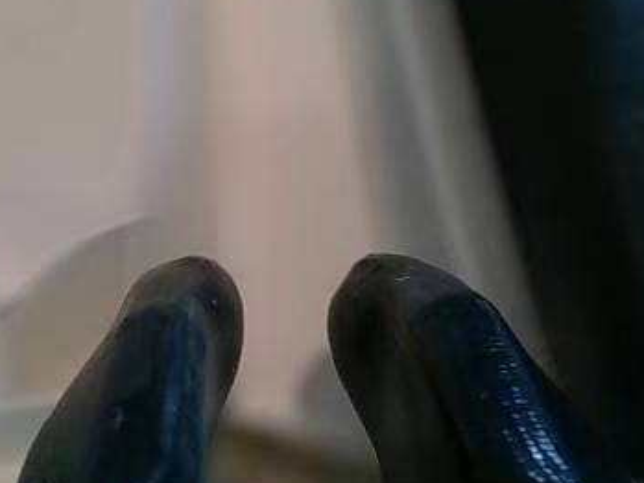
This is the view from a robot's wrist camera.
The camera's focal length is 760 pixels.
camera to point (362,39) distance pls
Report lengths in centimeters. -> 13.7cm or so.
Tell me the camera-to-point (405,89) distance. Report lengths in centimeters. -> The camera is 13.2cm from point (405,89).
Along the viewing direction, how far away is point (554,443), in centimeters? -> Roughly 6.4cm.
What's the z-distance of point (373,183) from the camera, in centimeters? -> Maybe 12.6cm.
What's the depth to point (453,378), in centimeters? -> Somewhere near 6.9cm.
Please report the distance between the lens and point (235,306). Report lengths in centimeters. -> Approximately 9.6cm.
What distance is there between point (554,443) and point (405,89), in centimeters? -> Roughly 8.1cm in a straight line.
